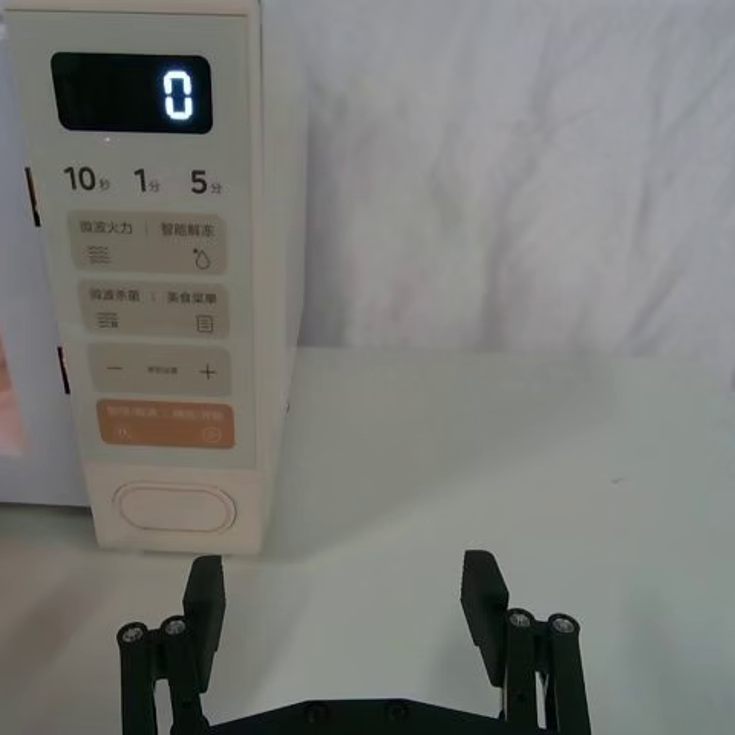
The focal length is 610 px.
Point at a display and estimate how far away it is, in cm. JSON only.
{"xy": [175, 95], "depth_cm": 20.0}
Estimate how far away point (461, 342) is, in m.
0.624
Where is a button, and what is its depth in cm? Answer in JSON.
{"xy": [175, 510], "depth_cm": 28.3}
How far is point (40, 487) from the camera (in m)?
0.315
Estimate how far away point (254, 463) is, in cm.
26.9
